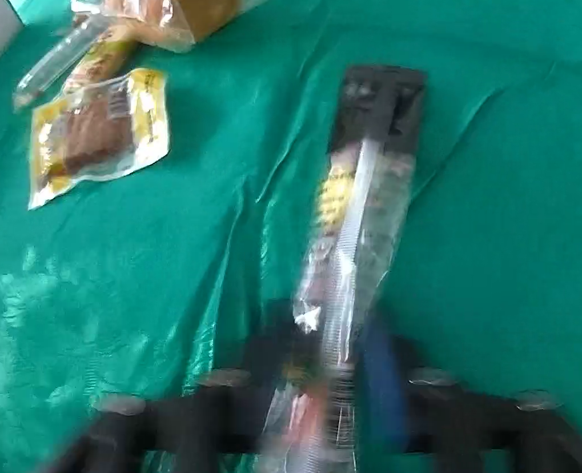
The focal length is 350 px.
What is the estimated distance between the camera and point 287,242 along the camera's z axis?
0.134m

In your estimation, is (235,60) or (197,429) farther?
(235,60)

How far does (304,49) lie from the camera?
174 mm

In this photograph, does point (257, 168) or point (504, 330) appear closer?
point (504, 330)

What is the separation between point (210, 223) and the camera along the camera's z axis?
0.463 feet

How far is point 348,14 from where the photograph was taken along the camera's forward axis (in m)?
0.183

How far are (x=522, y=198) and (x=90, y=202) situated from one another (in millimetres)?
202

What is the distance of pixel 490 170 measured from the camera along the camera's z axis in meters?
0.133

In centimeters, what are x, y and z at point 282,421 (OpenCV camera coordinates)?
(-0.3, 5.0, 8.4)

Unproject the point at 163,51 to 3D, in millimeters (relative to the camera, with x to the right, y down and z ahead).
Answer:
(-84, -116, 192)

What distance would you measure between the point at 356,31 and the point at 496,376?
0.621ft

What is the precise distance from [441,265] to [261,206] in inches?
2.93

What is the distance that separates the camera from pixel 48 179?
0.523 ft

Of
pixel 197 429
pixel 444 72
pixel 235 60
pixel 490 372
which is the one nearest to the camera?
pixel 197 429

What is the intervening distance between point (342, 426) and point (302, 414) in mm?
11

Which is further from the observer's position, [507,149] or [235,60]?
[235,60]

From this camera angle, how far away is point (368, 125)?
121 millimetres

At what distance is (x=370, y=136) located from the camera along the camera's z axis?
119mm

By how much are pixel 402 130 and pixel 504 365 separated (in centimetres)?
9.6

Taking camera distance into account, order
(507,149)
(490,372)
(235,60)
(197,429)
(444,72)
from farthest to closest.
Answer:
(235,60)
(444,72)
(507,149)
(490,372)
(197,429)

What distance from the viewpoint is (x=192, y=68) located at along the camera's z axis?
7.11 inches

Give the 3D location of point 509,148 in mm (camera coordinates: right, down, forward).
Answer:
(100, -40, 135)

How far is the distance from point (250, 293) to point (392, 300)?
0.052m
